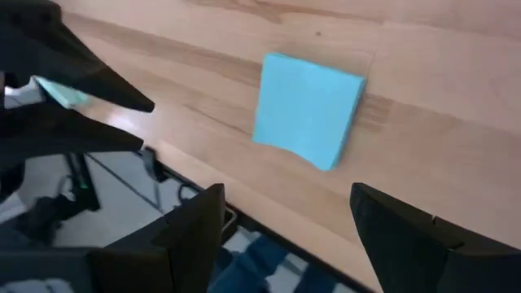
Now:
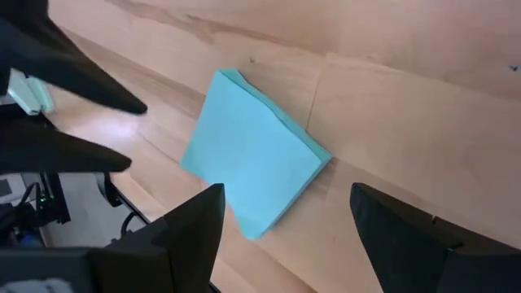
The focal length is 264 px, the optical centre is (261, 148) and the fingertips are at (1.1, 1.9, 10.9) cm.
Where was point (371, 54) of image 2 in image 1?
[424, 19]
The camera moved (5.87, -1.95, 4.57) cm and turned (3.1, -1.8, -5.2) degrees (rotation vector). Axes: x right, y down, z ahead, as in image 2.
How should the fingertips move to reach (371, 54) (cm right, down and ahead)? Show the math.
Same point in image 1: (424, 19)
Lens distortion: small
Corrected for the turn = (424, 19) rotated by (-3.1, 1.8, 5.2) degrees = (442, 49)
Disparity in x = 442 − 371 = 71 px
Pixels from centre = 442 − 261 = 181 px
Depth = (focal length × move right − pixels from centre × move ahead) / disparity = (264 × 5.87 − 181 × 4.57) / 71 = (1549.68 − 827.17) / 71 = 722.51 / 71 = 10.2 cm
Right of the camera = (x − centre x) × depth / focal length = (371 − 261) × 10.2 / 264 = 4.2 cm
Down from the camera = (y − centre y) × depth / focal length = (54 − 148) × 10.2 / 264 = -3.6 cm
Offset = (right, down, depth) − fingertips = (4.2, -3.6, 10.2) − (1.1, 1.9, 10.9) = (3.1, -5.5, -0.7) cm
Is that point where the fingertips would close? no
